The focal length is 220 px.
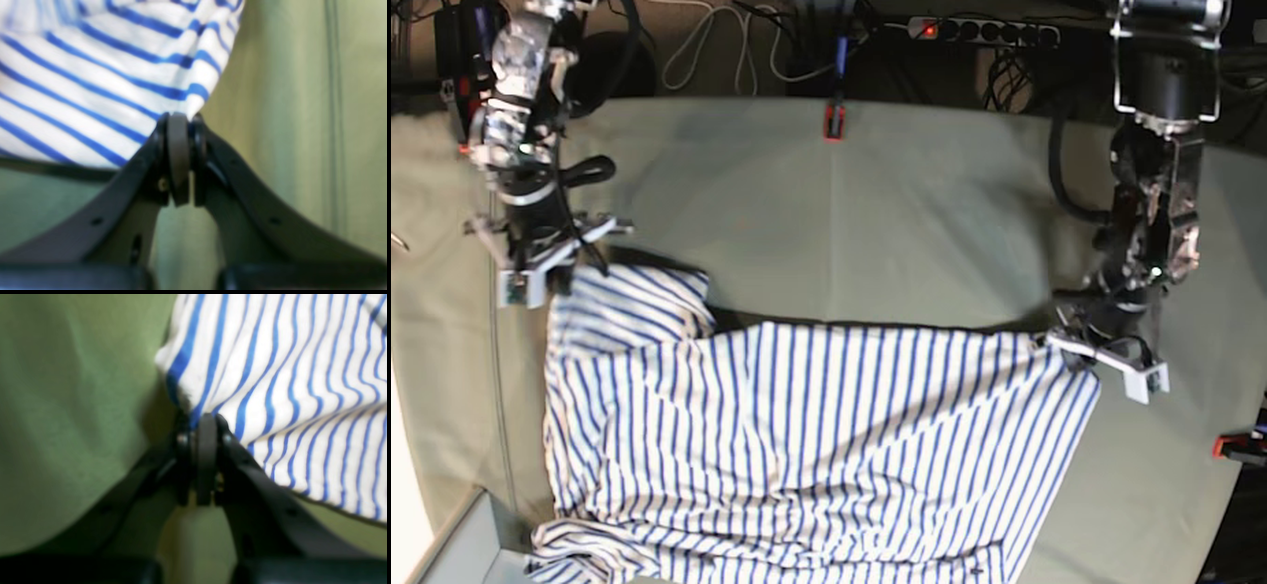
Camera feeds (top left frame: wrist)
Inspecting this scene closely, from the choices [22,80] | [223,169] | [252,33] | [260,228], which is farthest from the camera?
[252,33]

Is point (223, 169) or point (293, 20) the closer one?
point (223, 169)

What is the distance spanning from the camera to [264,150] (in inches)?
6.20

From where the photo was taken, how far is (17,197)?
131 mm

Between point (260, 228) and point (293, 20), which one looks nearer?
point (260, 228)

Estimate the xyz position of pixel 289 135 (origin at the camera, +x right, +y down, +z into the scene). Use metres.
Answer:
(0.069, -0.007, 0.162)

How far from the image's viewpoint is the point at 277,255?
2.02 inches

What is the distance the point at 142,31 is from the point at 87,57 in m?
0.04

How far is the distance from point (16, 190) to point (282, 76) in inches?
7.68

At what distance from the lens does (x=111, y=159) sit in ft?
0.43

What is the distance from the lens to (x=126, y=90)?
140 millimetres

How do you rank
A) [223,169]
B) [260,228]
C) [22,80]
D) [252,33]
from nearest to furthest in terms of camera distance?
[260,228] → [223,169] → [22,80] → [252,33]

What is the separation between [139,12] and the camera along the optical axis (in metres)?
0.15

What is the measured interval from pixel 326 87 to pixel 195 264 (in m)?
0.16

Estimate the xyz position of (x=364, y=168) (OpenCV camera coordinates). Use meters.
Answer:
(0.127, 0.018, 0.167)

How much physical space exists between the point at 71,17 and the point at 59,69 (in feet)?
0.13

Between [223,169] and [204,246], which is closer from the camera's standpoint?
[223,169]

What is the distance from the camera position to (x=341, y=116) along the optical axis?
169 mm

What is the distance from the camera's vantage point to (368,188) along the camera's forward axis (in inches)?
6.49

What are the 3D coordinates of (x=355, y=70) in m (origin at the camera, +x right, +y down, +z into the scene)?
(0.127, -0.058, 0.176)

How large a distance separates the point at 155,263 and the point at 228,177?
95 mm

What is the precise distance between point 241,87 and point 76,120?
11.4 cm

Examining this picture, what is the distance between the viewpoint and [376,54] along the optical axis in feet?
0.59
